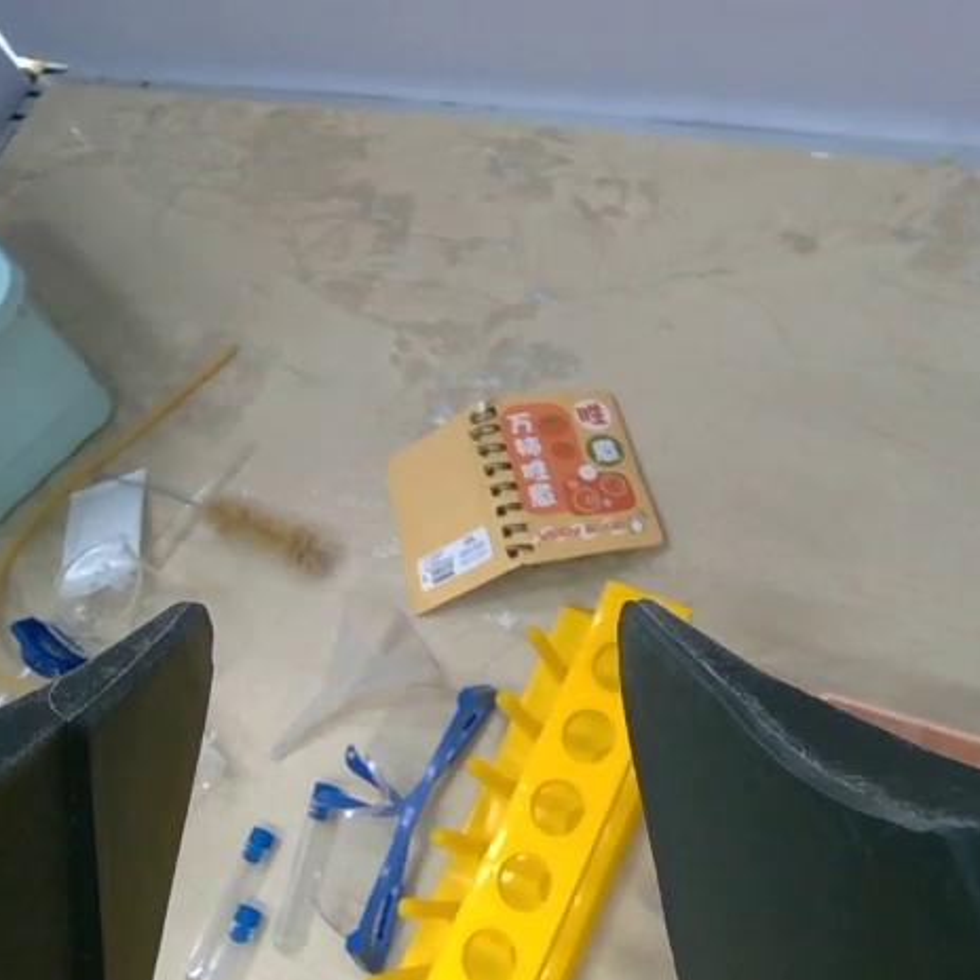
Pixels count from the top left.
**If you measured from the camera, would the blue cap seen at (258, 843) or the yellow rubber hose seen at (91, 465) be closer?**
The blue cap.

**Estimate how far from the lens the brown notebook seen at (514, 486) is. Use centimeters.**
50.4 centimeters.

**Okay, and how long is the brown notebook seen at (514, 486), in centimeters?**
14.1 centimeters.

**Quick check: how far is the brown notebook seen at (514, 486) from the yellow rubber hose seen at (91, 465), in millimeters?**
316 millimeters.

